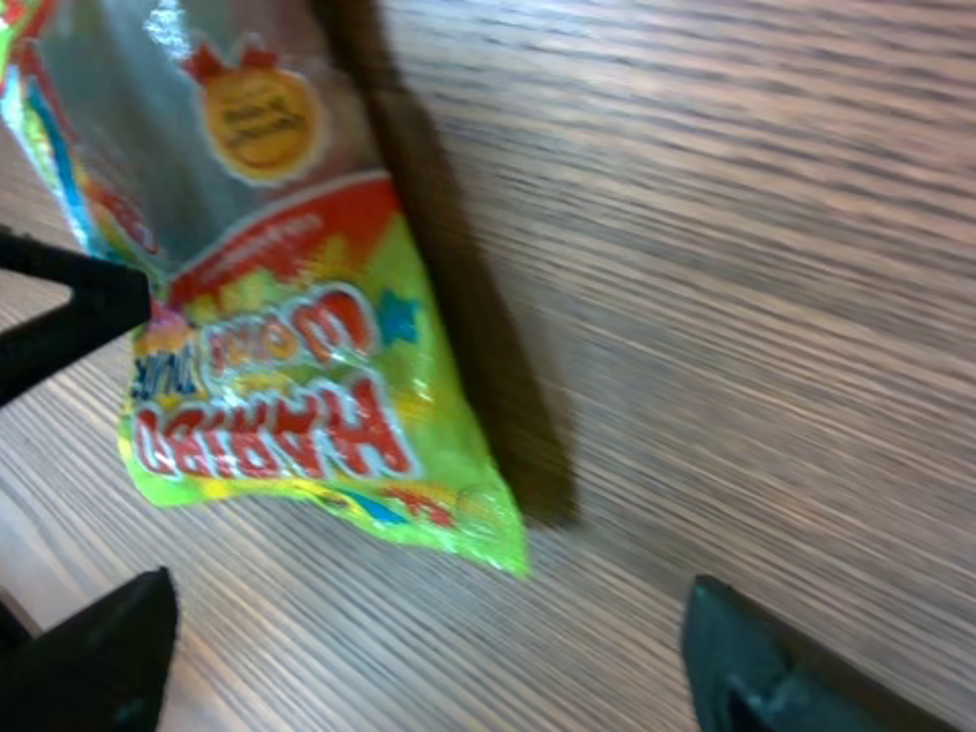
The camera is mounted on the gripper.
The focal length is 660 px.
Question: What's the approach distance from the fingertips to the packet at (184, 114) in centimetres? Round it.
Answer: 8 cm

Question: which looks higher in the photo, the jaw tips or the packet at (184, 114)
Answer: The packet at (184, 114)

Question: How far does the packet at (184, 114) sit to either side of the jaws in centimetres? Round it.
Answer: Left 5 cm

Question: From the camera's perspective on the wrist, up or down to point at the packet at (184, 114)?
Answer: Up

